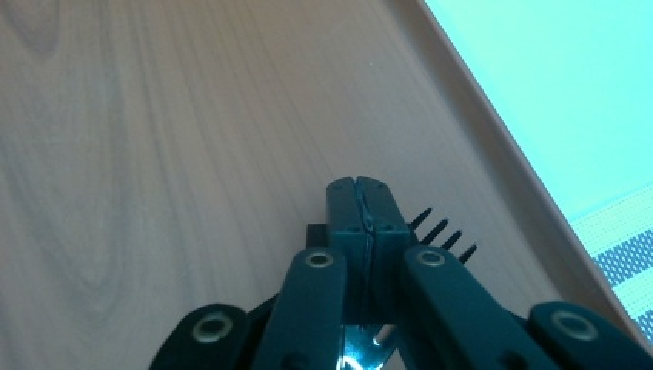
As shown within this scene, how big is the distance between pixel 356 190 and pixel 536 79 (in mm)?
112

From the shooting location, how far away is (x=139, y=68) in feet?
0.441

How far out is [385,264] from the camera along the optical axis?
0.250ft

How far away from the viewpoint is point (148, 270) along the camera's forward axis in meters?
0.110

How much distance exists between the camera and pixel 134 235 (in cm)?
11.3

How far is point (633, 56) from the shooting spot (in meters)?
0.156

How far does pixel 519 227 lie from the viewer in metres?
0.120

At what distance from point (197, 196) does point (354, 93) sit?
0.239ft

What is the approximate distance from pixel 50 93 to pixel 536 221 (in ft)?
0.618

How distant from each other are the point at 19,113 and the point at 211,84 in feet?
0.233

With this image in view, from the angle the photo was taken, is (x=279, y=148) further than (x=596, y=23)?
No

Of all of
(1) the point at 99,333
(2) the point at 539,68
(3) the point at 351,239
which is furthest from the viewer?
(2) the point at 539,68

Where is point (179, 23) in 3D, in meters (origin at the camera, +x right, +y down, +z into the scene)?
(-0.063, -0.069, 0.143)

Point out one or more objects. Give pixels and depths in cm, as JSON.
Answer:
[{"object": "fork", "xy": [438, 230], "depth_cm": 11.7}]

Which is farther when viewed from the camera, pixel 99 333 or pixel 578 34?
pixel 578 34

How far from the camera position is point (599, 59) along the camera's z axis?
0.154m

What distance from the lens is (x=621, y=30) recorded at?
161 millimetres

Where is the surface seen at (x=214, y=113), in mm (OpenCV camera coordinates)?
(-43, -28, 130)
